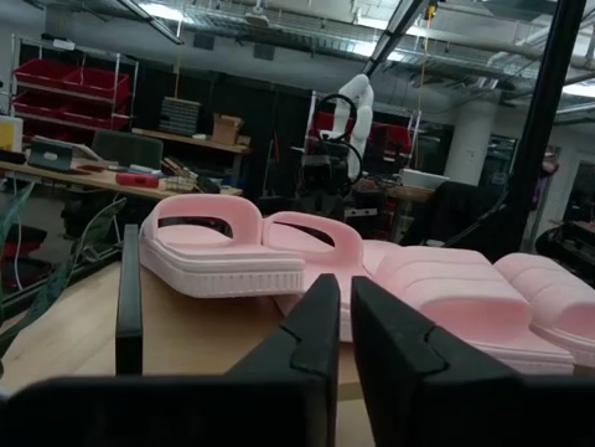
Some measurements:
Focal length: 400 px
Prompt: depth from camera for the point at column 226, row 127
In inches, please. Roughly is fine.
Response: Roughly 205 in.

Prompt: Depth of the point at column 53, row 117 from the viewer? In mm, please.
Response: The depth is 4874 mm.

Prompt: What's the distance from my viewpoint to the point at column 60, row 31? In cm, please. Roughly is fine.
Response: 490 cm from the camera.

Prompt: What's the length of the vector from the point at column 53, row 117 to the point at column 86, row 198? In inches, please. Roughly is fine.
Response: Best guess: 114 in.

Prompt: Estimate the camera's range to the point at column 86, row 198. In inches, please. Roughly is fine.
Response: I'd estimate 105 in.

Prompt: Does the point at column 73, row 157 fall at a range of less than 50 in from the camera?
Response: Nope.

